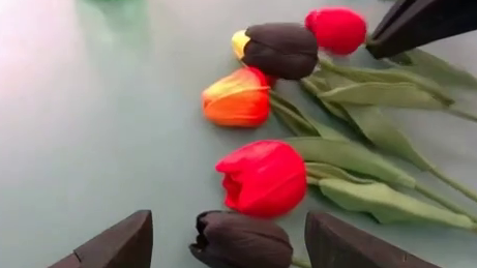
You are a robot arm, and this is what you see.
> For my lab report, what is the width of the red flower at (264,183), in millimetres? No need to be exact. Just the number.
44
> I need the width of the orange flower at (236,97). Measure in millimetres. No need to be exact. Just the number.
40
> Which would the camera see as farther away: the black tulip at (243,247) or the orange flower at (236,97)?
orange flower
> Checking: how far is the red flower at (264,183) from my camera right now, in millimetres? No need to be exact. Just the number.
178
